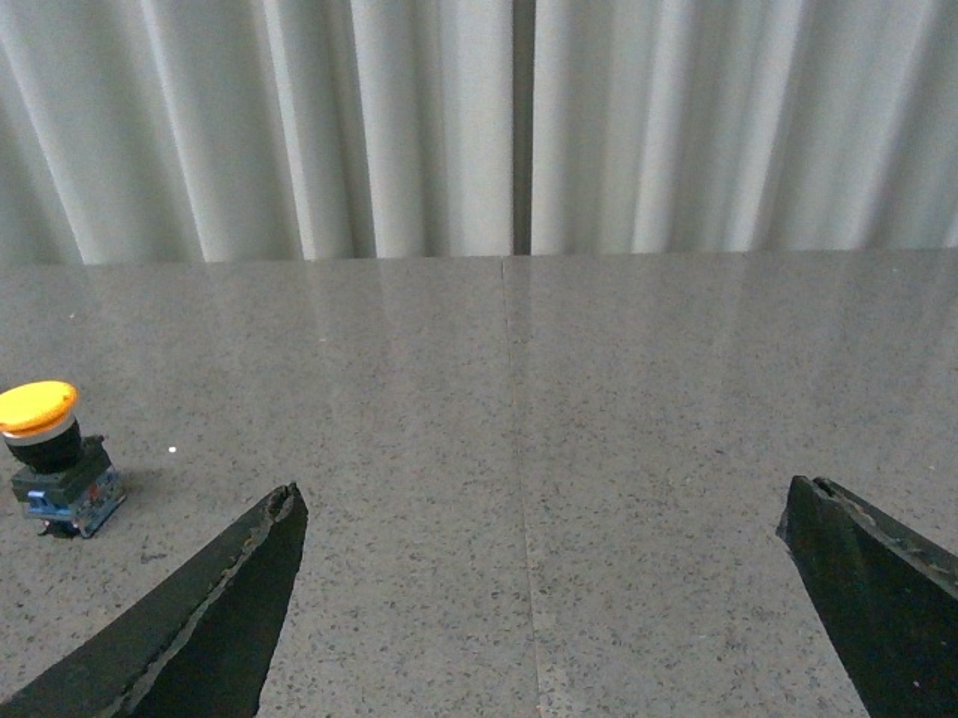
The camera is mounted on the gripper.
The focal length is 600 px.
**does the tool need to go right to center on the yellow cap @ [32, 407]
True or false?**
false

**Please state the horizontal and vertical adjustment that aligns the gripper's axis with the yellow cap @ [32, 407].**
You'd move 21.5cm left and 8.3cm down.

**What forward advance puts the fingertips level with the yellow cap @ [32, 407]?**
That'd be 14.9cm.

